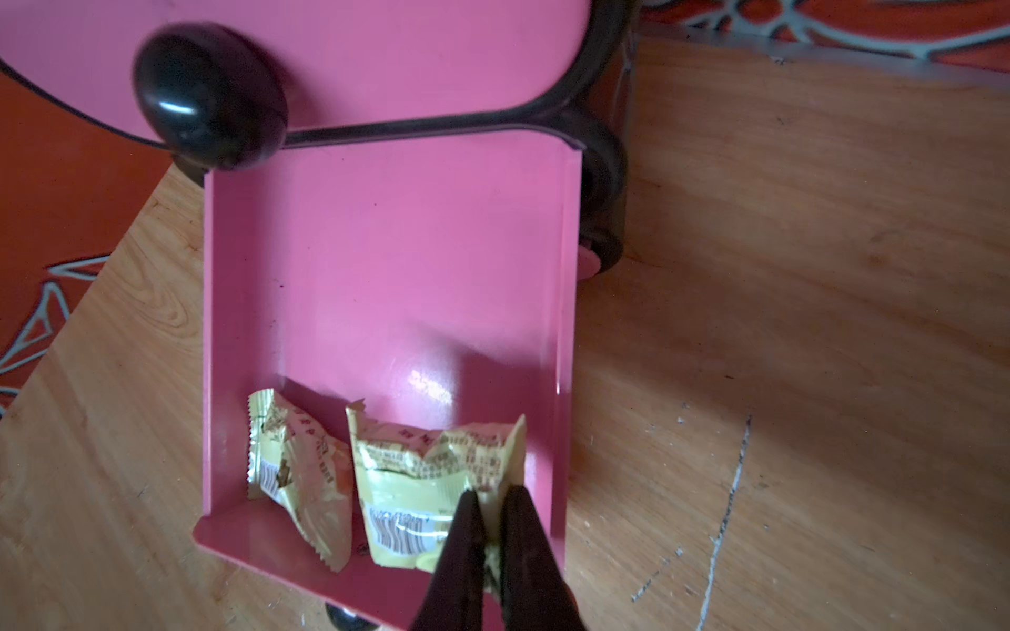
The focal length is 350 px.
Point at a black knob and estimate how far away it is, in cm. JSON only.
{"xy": [208, 93], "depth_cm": 8.2}
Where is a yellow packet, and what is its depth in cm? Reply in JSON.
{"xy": [300, 461], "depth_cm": 14.5}
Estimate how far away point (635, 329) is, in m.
0.189
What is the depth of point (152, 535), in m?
0.250
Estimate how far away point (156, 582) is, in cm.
23.9
